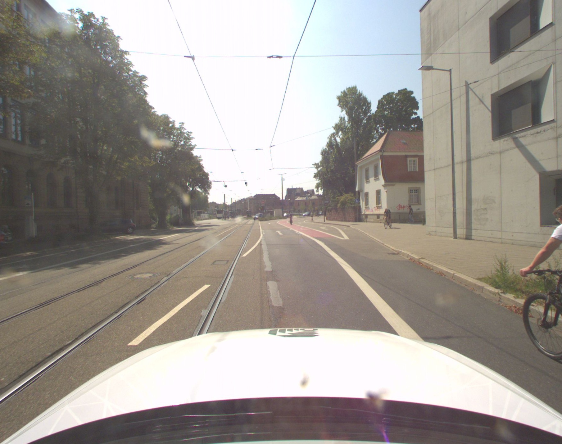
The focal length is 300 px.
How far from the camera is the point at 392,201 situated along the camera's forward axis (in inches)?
1283

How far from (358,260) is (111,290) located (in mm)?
7262

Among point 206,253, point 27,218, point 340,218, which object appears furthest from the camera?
point 340,218

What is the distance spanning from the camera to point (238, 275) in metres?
7.38

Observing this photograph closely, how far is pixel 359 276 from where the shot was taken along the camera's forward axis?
7.37 m

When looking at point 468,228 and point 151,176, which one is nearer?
point 468,228

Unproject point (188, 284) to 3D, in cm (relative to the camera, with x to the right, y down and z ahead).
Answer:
(-198, 132, 659)

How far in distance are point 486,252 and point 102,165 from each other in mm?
28058

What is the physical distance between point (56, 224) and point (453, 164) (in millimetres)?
31177

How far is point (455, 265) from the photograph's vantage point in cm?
820

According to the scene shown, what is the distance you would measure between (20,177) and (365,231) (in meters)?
26.7

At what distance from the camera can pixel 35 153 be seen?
21.5m

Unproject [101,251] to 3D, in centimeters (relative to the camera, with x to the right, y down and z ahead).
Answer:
(-793, 129, 1367)

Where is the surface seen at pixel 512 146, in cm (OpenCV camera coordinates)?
(924, -298, 1164)

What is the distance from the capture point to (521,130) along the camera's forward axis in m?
11.2

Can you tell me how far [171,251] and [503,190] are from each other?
45.9ft

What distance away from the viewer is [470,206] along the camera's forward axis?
14.2 metres

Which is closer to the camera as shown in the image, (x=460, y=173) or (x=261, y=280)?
(x=261, y=280)

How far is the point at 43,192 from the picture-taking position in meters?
25.6

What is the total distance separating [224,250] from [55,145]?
20.0m

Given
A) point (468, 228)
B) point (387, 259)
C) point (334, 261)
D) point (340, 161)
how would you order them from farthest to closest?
point (340, 161), point (468, 228), point (387, 259), point (334, 261)

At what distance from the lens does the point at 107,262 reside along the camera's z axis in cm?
1010

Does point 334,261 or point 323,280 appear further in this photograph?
point 334,261
